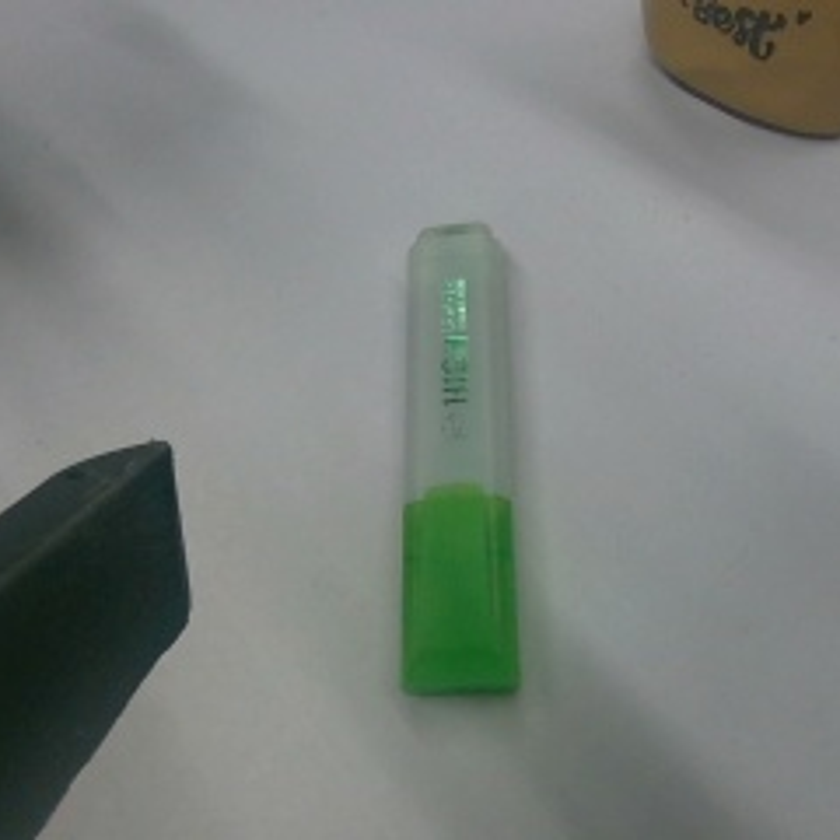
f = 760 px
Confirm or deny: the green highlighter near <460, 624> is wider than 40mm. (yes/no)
No
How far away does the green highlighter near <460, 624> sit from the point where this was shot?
The camera is 151mm from the green highlighter near <460, 624>.
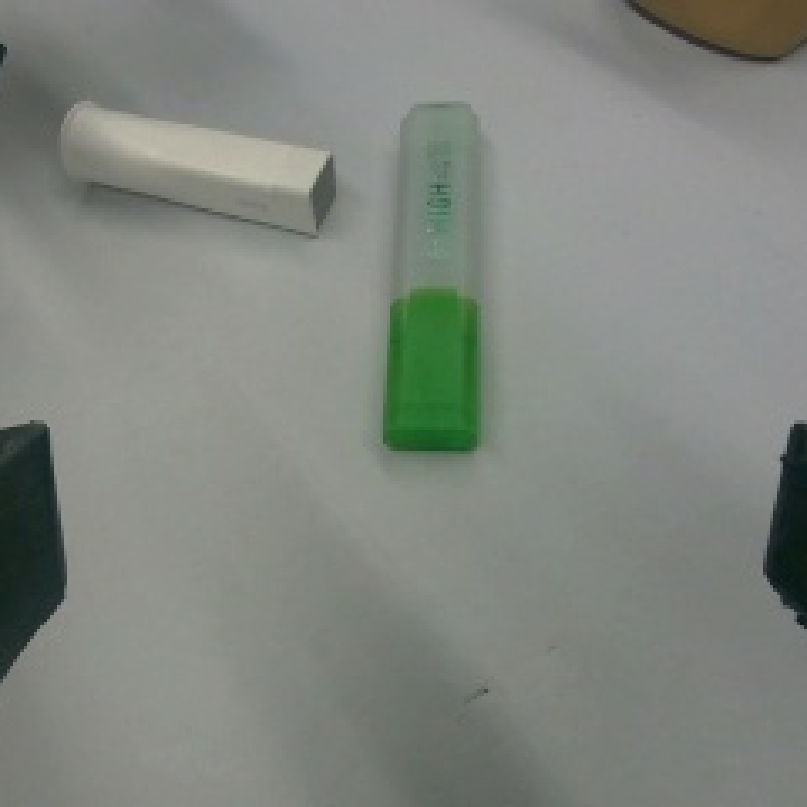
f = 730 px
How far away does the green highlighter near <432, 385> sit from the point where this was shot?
The camera is 183mm from the green highlighter near <432, 385>.
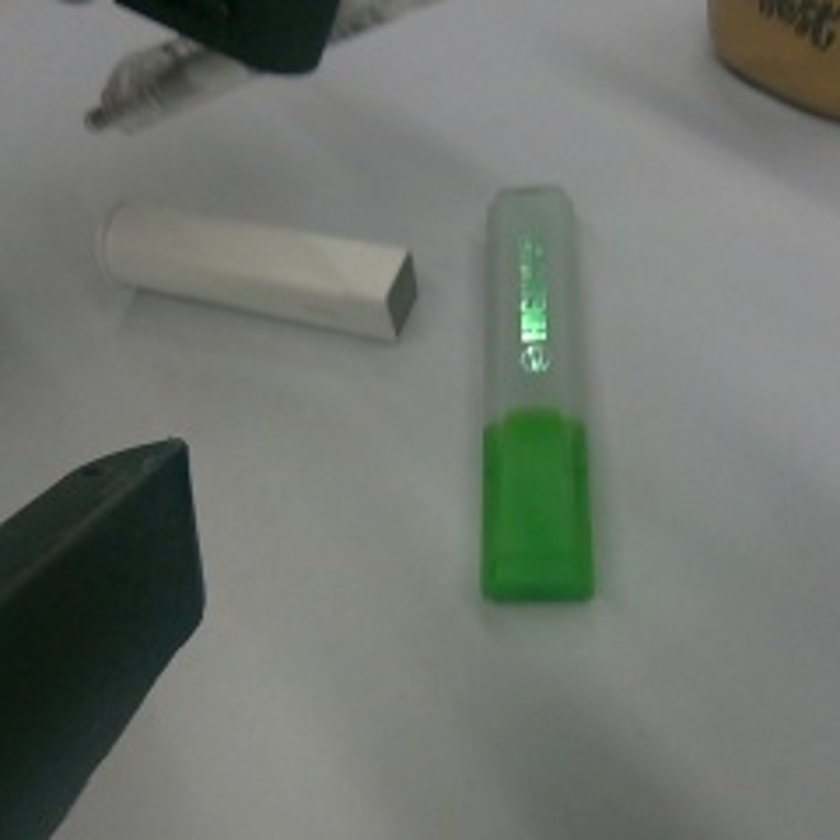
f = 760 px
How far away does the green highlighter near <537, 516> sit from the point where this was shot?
The camera is 163mm from the green highlighter near <537, 516>.
